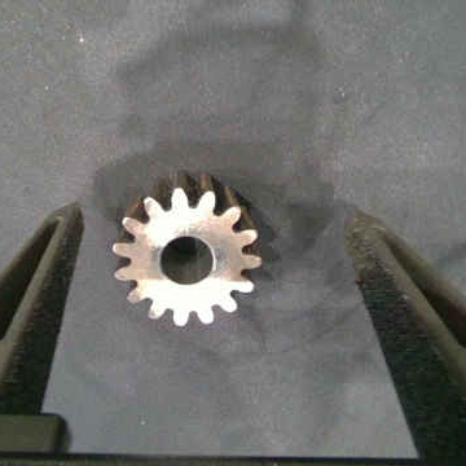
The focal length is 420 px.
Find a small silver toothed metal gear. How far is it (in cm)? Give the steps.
Location: (202, 228)
Opposite edges: (131, 208), (243, 292)
Apparent size = sqrt((243 - 131)^2 + (292 - 208)^2) = 140 px
Actual size: about 3.9 cm
Depth = focal length * actual size / apparent size = 420 * 3.9 / 140 = 11.7 cm
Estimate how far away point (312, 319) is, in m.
0.15
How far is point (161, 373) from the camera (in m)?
0.16
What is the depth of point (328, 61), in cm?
12.1
